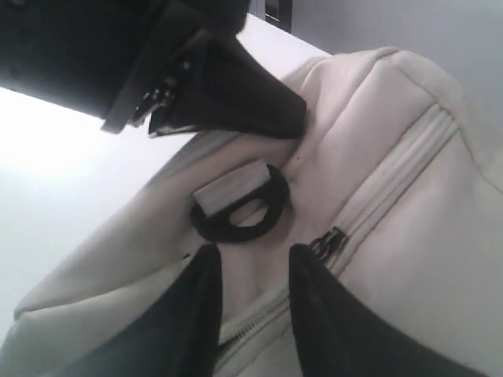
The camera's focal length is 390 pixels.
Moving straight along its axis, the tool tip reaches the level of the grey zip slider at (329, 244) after 0.045 m.
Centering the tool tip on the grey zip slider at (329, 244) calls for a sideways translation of 0.035 m to the right.
